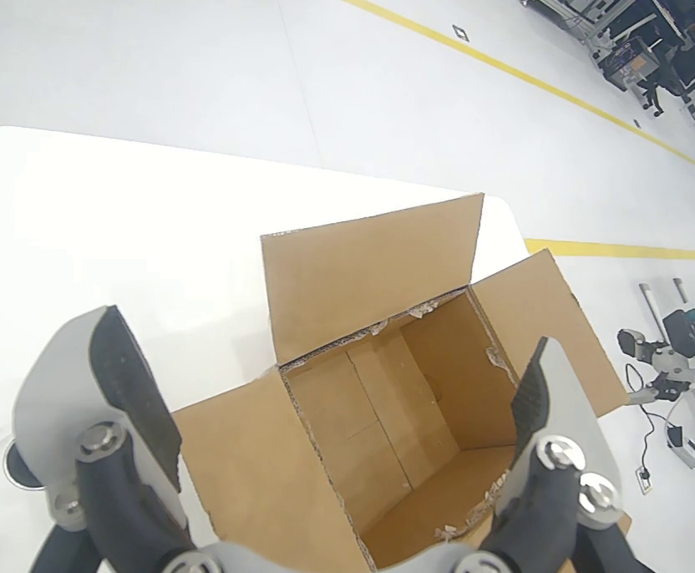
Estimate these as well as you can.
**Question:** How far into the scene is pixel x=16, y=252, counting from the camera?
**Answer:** 43 centimetres.

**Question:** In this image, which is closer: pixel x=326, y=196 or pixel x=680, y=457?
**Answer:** Pixel x=326, y=196.

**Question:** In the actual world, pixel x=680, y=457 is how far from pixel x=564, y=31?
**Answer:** 456 centimetres.

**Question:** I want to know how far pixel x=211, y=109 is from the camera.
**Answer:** 150 centimetres.

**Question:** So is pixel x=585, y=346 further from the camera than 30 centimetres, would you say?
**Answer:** Yep.

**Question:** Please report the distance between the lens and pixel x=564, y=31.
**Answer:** 456 centimetres.

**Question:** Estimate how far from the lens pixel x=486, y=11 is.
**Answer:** 344 centimetres.

